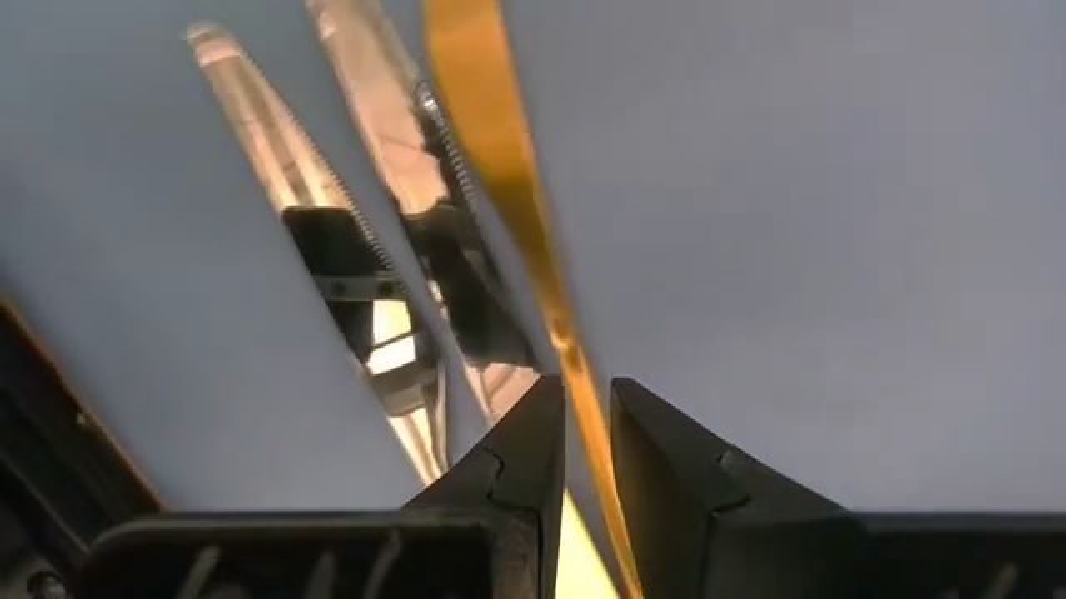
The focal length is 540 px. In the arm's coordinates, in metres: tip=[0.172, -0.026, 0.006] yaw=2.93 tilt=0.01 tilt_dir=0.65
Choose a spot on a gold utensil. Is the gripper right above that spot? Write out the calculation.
Gold utensil: pixel (483, 135)
Spot straight below the gripper: (582, 362)
Offset right in the image ≈ -0.021 m
Offset up in the image ≈ 0.051 m
Image right, in the arm's axes = (cos(yaw), sin(yaw)) = (cos(2.93), sin(2.93)) = (-0.978, 0.210)
Image up, in the arm's axes = (-sin(yaw), cos(yaw)) = (-0.210, -0.978)
Move = offset right × image right + offset up × image up = -0.021 × (-0.978, 0.210) + 0.051 × (-0.210, -0.978) = (0.010, -0.054) m
Goal = tip + move = (0.172, -0.026) + (0.010, -0.054) = (0.182, -0.080) m
Distance to move = √(0.010² + (-0.054)²) = 0.055 m
Lined up (within 0.02 m)? 0.055 ≥ 0.02, so no
